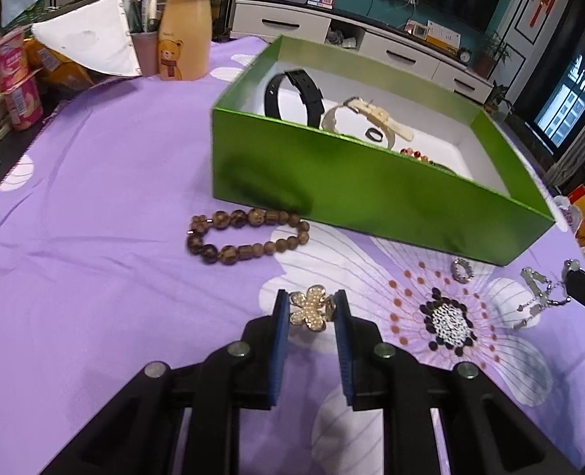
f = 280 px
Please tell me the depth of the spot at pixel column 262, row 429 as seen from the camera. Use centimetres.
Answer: about 11.4 centimetres
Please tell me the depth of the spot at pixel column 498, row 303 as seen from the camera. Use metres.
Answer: about 0.185 metres
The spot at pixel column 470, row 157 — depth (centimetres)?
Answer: about 29.2 centimetres
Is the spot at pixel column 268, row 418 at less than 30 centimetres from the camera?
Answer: yep
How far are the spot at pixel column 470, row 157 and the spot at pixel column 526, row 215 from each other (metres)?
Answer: about 0.173 metres
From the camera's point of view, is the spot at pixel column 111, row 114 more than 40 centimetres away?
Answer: nope
